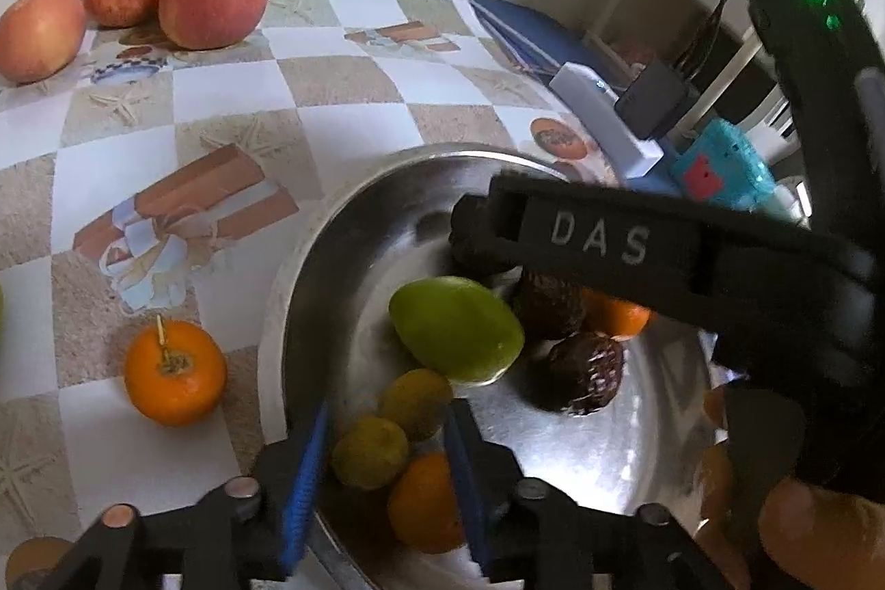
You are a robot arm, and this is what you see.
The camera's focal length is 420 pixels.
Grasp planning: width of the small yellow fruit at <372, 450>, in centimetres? About 2.2 centimetres, judging by the image.
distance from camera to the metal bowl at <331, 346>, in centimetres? It's 15.8 centimetres away.
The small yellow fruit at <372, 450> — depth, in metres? Maybe 0.130 metres.
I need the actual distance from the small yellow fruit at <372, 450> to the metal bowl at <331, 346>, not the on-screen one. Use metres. I get 0.045 metres.
